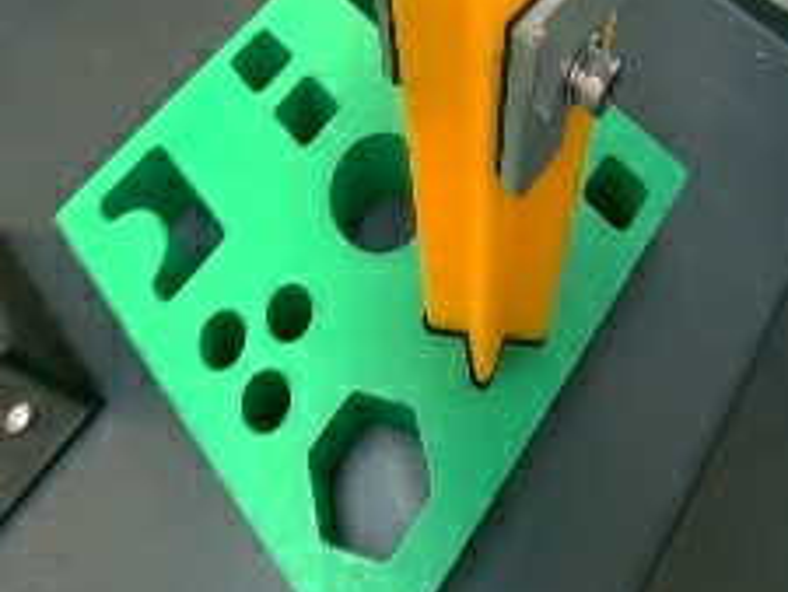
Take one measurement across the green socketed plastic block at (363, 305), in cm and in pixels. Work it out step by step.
Physical size ≈ 23.0 cm
Edge pixels: (129, 144), (538, 426)
Size in pixels = √((538 - 129)² + (426 - 144)²) = 497 px
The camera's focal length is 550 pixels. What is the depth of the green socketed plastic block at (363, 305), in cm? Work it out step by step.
Depth = focal length · physical size / size in pixels = 550 · 23.0 / 497 = 25.5 cm
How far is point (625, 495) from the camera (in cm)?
26.7
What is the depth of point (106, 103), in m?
0.355
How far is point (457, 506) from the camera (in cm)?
22.0
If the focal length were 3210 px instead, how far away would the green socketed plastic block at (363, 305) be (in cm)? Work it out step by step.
Depth = focal length · physical size / size in pixels = 3210 · 23.0 / 497 = 148.6 cm
